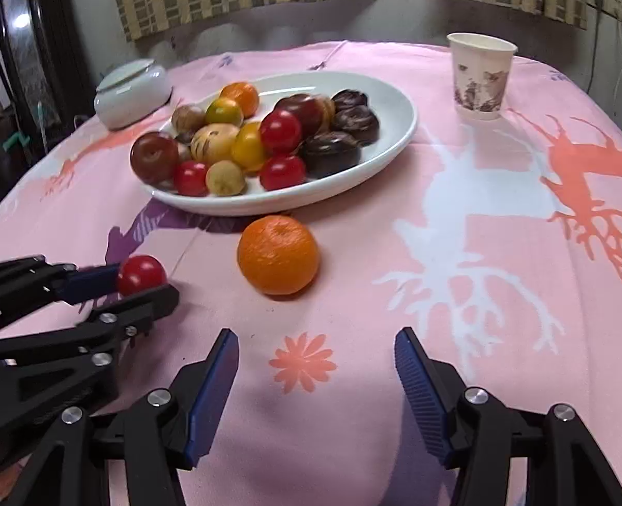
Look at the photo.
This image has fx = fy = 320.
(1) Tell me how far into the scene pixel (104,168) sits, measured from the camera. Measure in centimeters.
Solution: 32.8 cm
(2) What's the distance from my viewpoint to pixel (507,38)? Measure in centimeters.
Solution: 65.3 cm
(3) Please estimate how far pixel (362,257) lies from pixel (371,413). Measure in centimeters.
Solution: 9.1 cm
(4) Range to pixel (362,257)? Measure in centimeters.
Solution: 18.6 cm
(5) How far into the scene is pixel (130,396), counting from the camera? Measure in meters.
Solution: 0.144 m
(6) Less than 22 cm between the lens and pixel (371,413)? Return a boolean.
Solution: true
